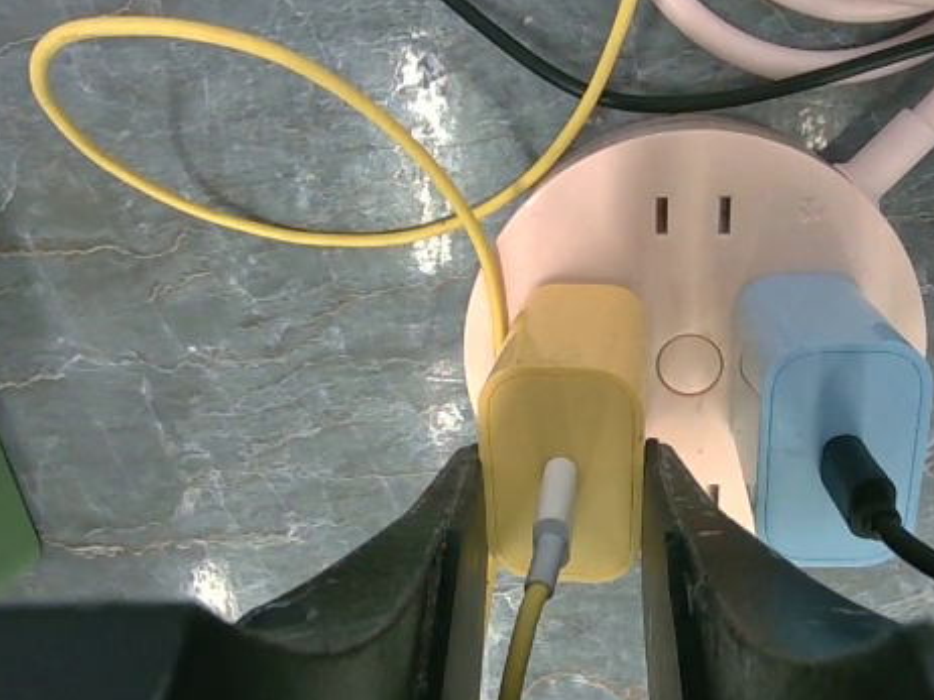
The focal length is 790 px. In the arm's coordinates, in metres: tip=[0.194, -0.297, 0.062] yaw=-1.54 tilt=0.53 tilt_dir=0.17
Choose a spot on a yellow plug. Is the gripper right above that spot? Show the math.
Yellow plug: at (561, 390)
Where the gripper would land: (567, 467)
Gap right in the image ≈ 0.001 m
Gap up in the image ≈ 0.022 m
Image right, in the arm's axes = (cos(yaw), sin(yaw)) = (cos(-1.54), sin(-1.54)) = (0.031, -1.000)
Image up, in the arm's axes = (-sin(yaw), cos(yaw)) = (1.000, 0.031)
Move = gap right · image right + gap up · image up = 0.001 · (0.031, -1.000) + 0.022 · (1.000, 0.031) = (0.022, 0.000) m
New position = tip + move = (0.194, -0.297) + (0.022, 0.000) = (0.216, -0.297) m
Distance to move = √(0.022² + 0.000²) = 0.022 m
Lined up (within 0.02 m)? 0.022 ≥ 0.02, so no
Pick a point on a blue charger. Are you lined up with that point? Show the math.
Blue charger: at (822, 374)
Where the gripper would land: (567, 467)
Gap right in the image ≈ 0.042 m
Gap up in the image ≈ 0.024 m
Image right, in the arm's axes = (cos(yaw), sin(yaw)) = (cos(-1.54), sin(-1.54)) = (0.031, -1.000)
Image up, in the arm's axes = (-sin(yaw), cos(yaw)) = (1.000, 0.031)
Move = gap right · image right + gap up · image up = 0.042 · (0.031, -1.000) + 0.024 · (1.000, 0.031) = (0.025, -0.041) m
New position = tip + move = (0.194, -0.297) + (0.025, -0.041) = (0.219, -0.338) m
Distance to move = √(0.025² + (-0.041)²) = 0.048 m
Lined up (within 0.02 m)? 0.048 ≥ 0.02, so no
